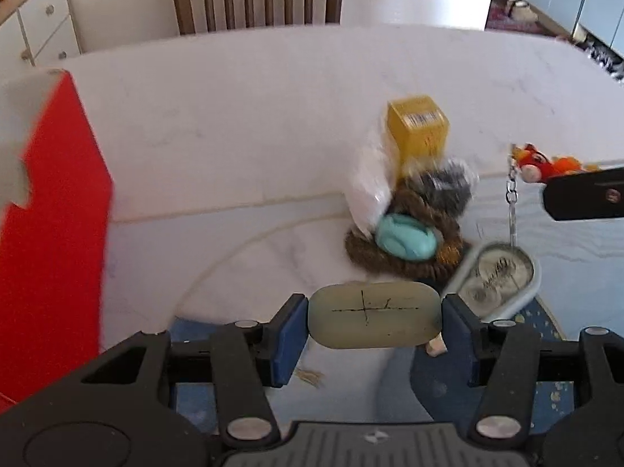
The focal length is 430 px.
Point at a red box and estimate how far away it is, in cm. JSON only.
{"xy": [43, 288], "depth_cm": 15.5}
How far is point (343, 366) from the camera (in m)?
0.22
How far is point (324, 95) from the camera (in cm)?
39.7
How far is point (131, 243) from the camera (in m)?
0.26
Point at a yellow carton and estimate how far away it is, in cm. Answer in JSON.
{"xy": [418, 125], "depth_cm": 26.0}
